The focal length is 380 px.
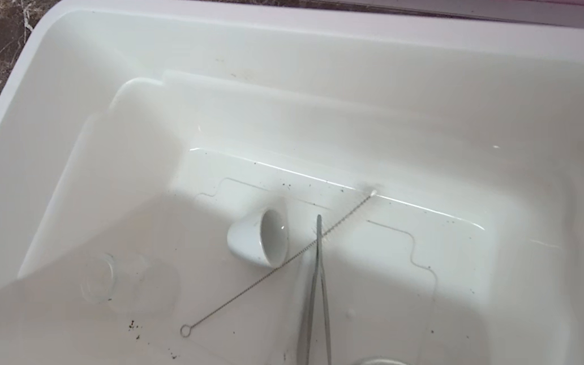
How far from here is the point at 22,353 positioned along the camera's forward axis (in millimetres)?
231

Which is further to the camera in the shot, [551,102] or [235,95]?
[235,95]

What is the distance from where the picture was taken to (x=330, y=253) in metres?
0.313

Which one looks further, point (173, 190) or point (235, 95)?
point (173, 190)

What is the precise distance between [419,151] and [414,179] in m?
0.043

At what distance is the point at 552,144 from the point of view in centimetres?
18.9

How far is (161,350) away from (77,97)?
21.0cm

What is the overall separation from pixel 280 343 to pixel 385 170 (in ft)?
0.484

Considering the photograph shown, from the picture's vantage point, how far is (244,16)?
184 millimetres

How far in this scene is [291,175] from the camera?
33.8 cm

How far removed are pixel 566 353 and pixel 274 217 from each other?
0.670 ft

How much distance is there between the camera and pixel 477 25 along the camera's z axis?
155 mm

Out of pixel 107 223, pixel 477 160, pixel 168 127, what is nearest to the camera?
pixel 477 160

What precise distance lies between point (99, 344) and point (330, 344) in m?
0.188

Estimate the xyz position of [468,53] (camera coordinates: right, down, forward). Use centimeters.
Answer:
(6.6, -4.6, 15.5)

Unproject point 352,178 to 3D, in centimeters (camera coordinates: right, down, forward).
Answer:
(4.6, -0.3, 31.7)

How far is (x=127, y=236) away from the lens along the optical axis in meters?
0.323

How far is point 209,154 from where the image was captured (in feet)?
1.192

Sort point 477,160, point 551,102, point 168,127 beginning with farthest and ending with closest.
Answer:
point 168,127, point 477,160, point 551,102

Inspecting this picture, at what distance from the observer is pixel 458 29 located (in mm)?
156

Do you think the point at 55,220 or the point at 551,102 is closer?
the point at 551,102

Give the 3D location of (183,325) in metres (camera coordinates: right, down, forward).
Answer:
(-0.096, 0.117, 0.324)

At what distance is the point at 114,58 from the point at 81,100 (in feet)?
0.121
